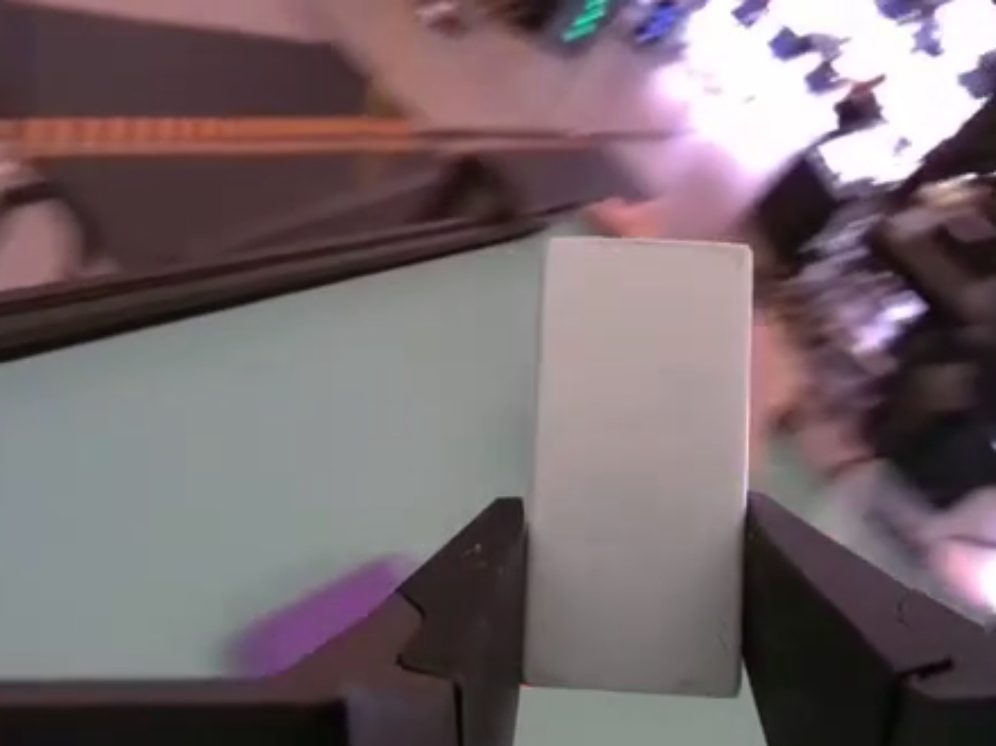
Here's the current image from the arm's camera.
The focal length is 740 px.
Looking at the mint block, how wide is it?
0.028 m.
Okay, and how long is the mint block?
0.062 m.
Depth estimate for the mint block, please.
0.100 m.
